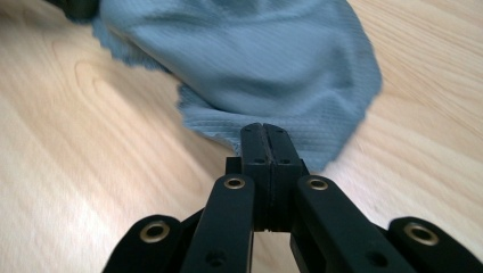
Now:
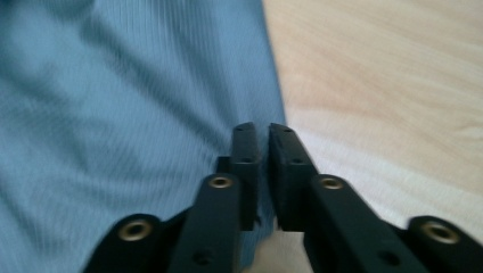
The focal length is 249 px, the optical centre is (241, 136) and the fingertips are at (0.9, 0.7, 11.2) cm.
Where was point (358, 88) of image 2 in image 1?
[402, 77]
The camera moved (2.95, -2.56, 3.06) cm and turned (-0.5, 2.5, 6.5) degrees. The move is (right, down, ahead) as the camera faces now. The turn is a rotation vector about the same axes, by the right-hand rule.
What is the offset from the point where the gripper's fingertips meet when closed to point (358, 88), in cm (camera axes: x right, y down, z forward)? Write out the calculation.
Match in image 1: (402, 77)
Lens distortion: small
Without the rotation = (402, 77) rotated by (0.5, -2.5, -6.5) degrees = (380, 59)
Shift in y = 59 − 88 = -29 px
Pixels from centre = 59 − 136 = -77 px
Depth = (focal length × move down − pixels from centre × move ahead) ÷ shift = (249 × (-2.56) − (-77) × 3.06) ÷ (-29) = (-637.44 − (-235.62)) ÷ (-29) = -401.82 ÷ (-29) = 13.9 cm
Right of the camera = (x − centre x) × depth ÷ focal length = (358 − 241) × 13.9 ÷ 249 = 6.5 cm
Down from the camera = (y − centre y) × depth ÷ focal length = (88 − 136) × 13.9 ÷ 249 = -2.7 cm
Offset = (right, down, depth) − fingertips = (6.5, -2.7, 13.9) − (0.9, 0.7, 11.2) = (5.6, -3.4, 2.7) cm
Between the fingers? no
